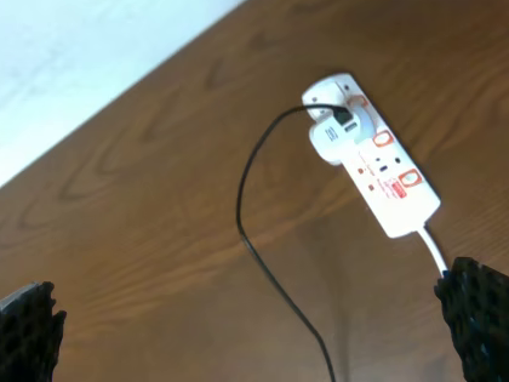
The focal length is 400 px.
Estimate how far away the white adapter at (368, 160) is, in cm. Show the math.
Real size ≈ 25.1 cm
Endpoints: (313, 85), (444, 264)
Apparent size = √((444 − 313)² + (264 − 85)²) = 222 px
Depth = focal length × real size ÷ apparent size = 400 × 25.1 ÷ 222 = 45.2 cm
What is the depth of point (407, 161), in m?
0.433
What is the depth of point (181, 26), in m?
0.611
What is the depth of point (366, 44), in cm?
50.8
